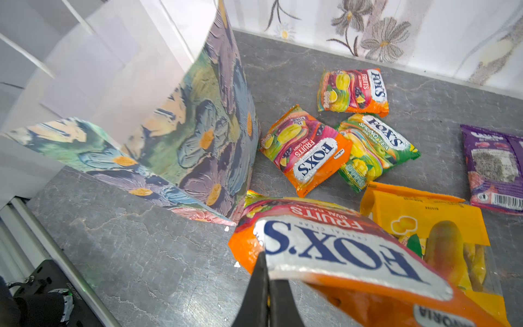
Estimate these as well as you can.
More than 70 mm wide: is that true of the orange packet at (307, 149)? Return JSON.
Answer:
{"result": true}
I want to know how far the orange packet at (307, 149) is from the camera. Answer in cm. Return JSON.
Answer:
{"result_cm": 34.4}
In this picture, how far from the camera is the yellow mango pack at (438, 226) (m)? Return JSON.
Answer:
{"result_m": 0.244}
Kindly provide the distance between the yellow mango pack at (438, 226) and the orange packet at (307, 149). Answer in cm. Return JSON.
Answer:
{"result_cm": 20.7}
